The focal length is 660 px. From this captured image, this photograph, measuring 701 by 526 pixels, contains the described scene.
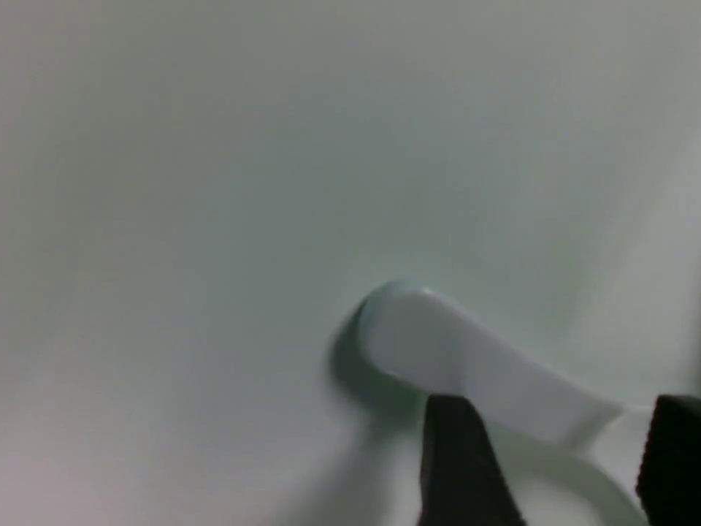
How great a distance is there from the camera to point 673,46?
0.391 ft

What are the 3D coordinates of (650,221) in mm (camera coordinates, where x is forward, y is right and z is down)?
(127, 56, -8)

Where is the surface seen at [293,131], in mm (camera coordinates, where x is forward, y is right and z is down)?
(101, -9, -20)

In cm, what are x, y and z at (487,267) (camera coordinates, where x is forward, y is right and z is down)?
(11.9, 2.4, 0.1)

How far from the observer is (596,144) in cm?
12.0

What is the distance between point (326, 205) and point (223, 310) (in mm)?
23

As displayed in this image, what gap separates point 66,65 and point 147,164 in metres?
0.016

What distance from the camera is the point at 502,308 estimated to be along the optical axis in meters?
0.122

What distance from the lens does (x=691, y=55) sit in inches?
4.76

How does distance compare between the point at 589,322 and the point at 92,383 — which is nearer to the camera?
the point at 92,383

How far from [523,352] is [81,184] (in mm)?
81

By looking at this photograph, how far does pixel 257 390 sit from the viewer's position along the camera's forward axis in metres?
0.109

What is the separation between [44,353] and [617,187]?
10.1 cm

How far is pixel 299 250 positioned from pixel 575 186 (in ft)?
0.170

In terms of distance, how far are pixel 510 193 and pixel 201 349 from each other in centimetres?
5.8

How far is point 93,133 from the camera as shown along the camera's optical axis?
89mm

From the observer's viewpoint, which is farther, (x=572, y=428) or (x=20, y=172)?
(x=572, y=428)

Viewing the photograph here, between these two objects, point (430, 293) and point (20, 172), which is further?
point (430, 293)

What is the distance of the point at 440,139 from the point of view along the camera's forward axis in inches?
4.28

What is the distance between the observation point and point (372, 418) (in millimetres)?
120

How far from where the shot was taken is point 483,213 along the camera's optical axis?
11.5 cm
